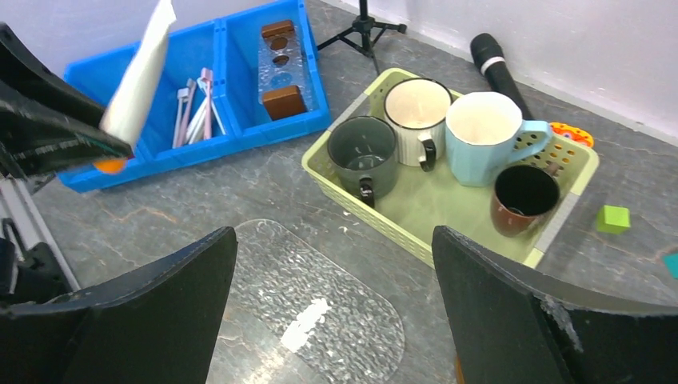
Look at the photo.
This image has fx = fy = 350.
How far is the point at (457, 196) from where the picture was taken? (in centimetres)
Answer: 47.8 centimetres
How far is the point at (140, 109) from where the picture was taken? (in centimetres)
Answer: 28.8 centimetres
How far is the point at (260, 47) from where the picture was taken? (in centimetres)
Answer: 61.3 centimetres
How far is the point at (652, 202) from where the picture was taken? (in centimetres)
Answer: 42.8 centimetres
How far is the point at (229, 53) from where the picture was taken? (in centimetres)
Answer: 57.4 centimetres
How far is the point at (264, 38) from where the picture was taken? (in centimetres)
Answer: 62.2 centimetres
